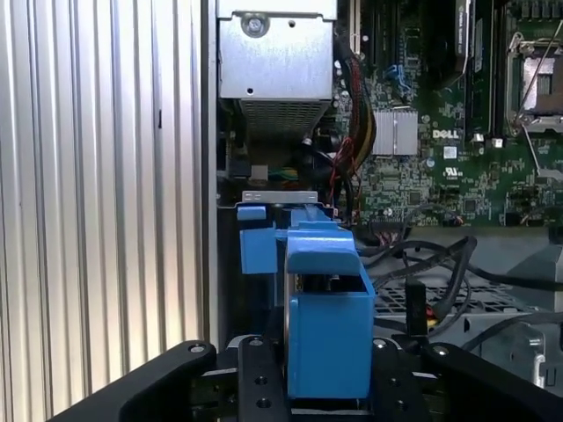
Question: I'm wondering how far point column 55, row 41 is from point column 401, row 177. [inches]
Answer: 14.3 in

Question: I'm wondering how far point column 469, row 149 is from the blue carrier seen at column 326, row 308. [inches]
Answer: 12.6 in

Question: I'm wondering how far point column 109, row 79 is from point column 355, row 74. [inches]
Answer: 9.4 in

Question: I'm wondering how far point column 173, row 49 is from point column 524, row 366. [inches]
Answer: 15.5 in

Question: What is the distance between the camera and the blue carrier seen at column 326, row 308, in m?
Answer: 0.096 m

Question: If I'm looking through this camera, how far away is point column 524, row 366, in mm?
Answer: 223 mm

